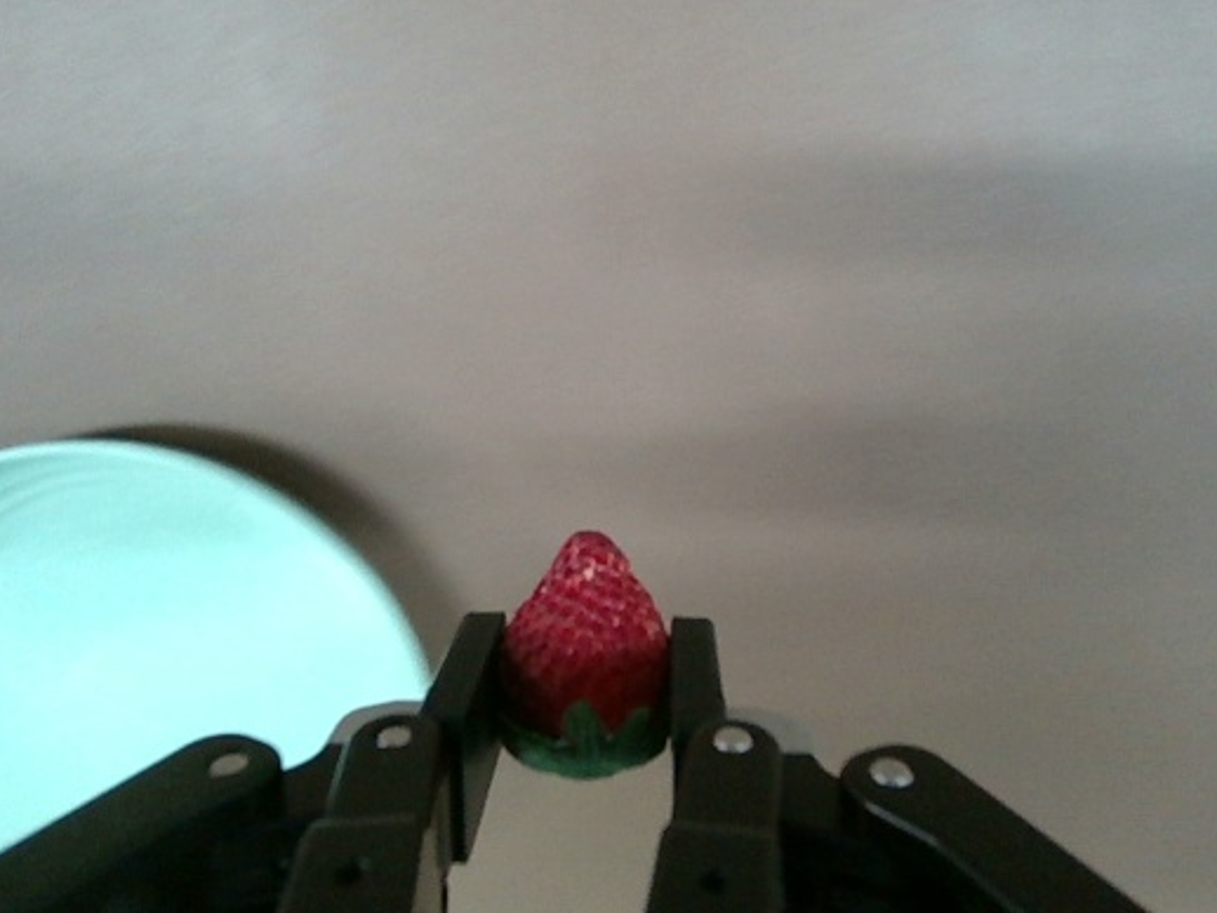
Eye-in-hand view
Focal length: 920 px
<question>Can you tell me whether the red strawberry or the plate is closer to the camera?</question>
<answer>The red strawberry</answer>
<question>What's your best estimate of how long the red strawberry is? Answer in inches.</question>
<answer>1.5 in</answer>
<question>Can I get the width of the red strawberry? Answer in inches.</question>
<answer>1.1 in</answer>
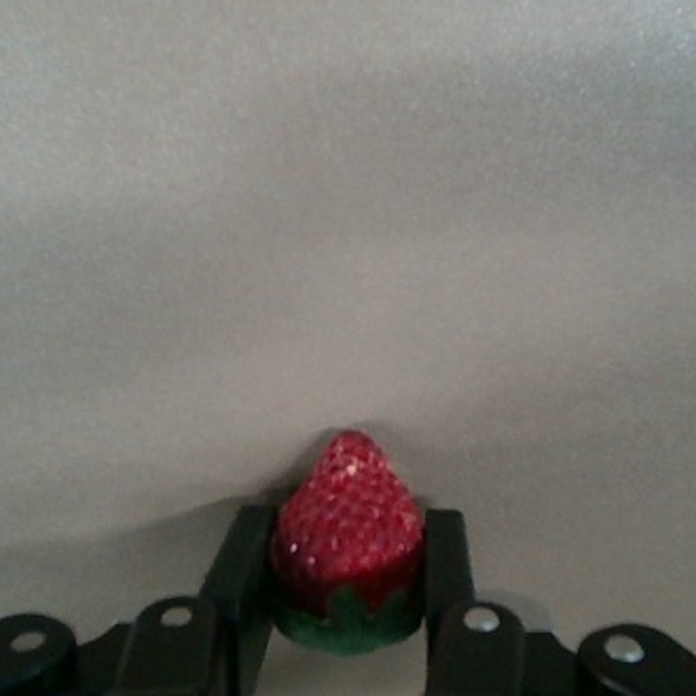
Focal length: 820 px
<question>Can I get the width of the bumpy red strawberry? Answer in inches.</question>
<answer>1.1 in</answer>
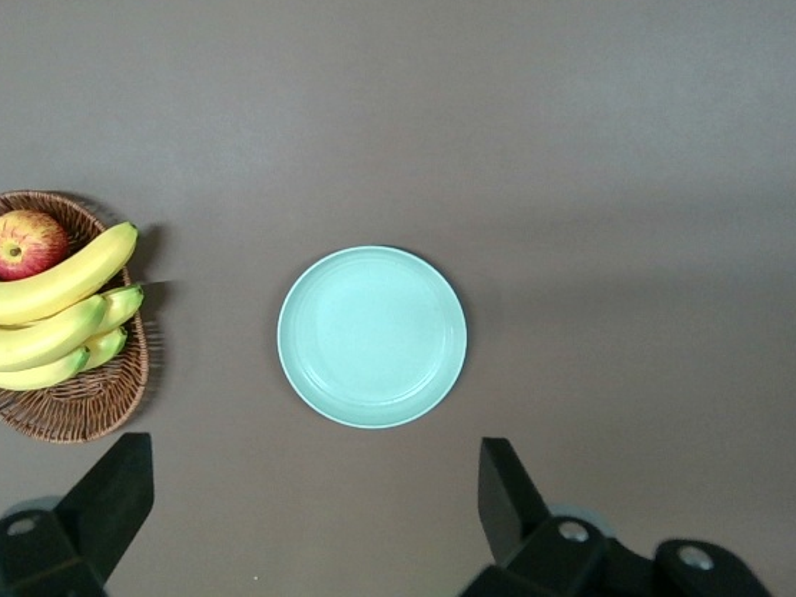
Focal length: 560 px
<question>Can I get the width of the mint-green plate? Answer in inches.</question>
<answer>7.9 in</answer>
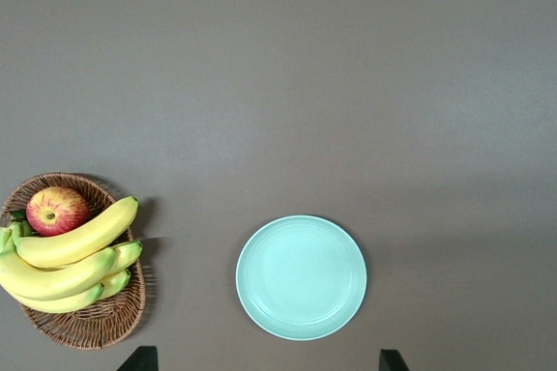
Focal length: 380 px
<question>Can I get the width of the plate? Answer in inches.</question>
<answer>7.9 in</answer>
